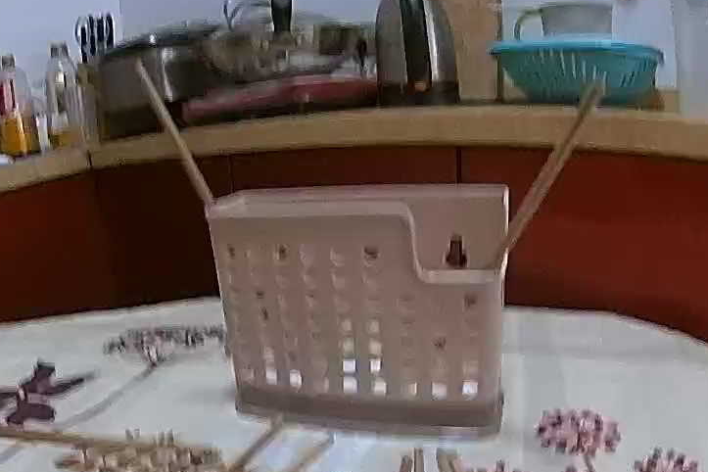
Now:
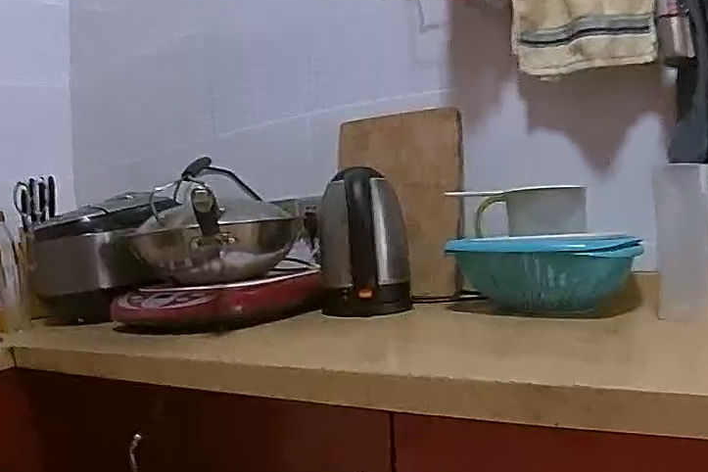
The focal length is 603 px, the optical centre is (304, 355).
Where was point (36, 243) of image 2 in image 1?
[102, 66]
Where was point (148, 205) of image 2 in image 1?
[208, 25]
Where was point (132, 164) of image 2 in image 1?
[182, 5]
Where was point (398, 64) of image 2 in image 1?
out of view
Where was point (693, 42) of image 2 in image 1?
out of view
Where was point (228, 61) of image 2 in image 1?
out of view
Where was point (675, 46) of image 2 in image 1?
out of view
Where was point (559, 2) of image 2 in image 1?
out of view
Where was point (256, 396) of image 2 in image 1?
[337, 145]
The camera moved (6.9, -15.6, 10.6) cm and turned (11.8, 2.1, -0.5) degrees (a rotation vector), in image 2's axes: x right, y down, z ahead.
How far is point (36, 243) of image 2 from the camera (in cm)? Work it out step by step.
In image 1: (102, 66)
Lens distortion: too large to triangulate
Depth ~ 112.9 cm
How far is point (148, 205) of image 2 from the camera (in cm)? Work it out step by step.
In image 1: (208, 25)
Lens distortion: too large to triangulate
Depth ~ 115.2 cm
